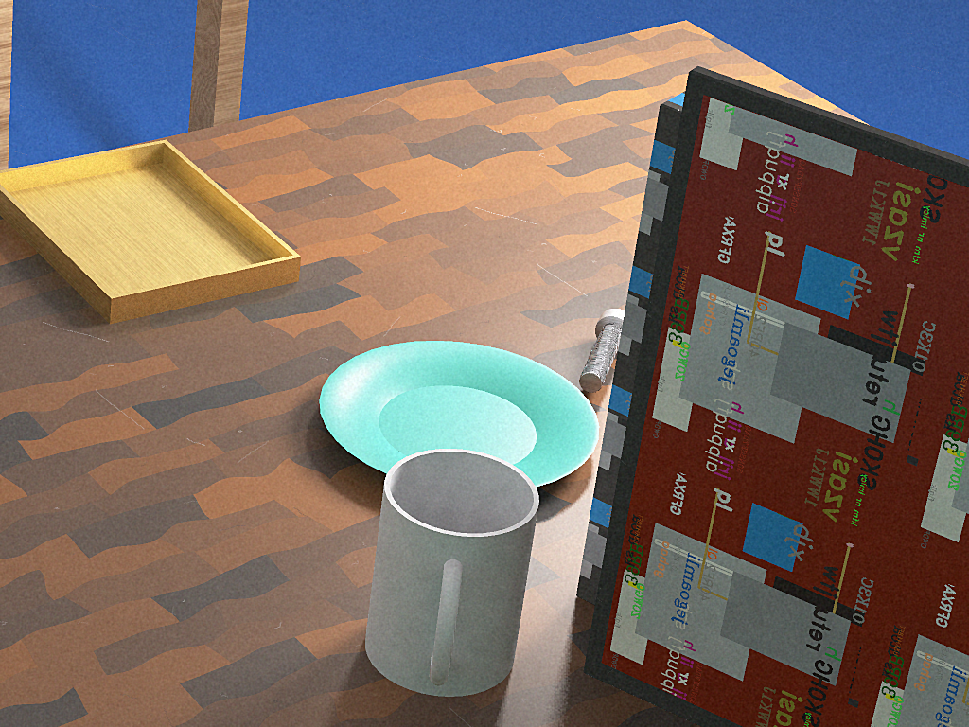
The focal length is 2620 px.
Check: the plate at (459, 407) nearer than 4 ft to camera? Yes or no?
no
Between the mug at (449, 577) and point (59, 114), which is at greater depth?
point (59, 114)
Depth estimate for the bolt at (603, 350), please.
6 ft
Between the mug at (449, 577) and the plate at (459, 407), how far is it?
1 ft
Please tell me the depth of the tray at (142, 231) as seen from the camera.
6 ft
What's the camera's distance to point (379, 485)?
5 ft
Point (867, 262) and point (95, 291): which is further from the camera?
point (95, 291)
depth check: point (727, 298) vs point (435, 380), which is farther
point (435, 380)
